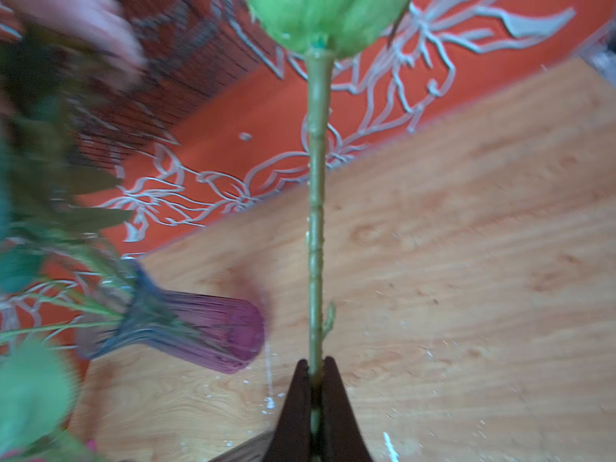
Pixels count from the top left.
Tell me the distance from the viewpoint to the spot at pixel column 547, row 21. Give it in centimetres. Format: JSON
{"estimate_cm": 34.2}
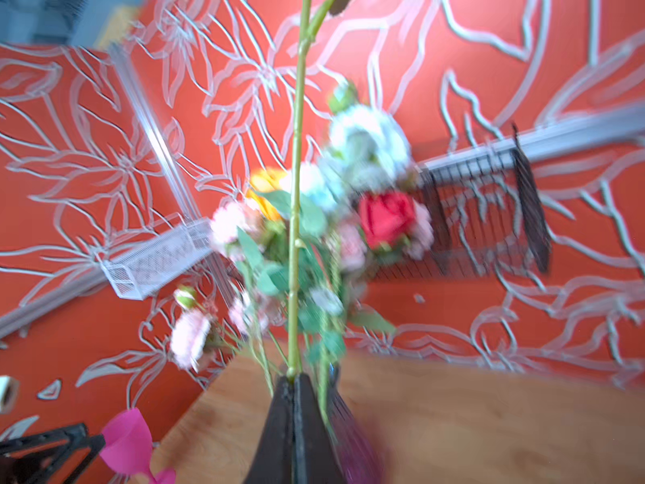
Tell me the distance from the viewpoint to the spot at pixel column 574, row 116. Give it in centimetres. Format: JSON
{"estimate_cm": 39.0}
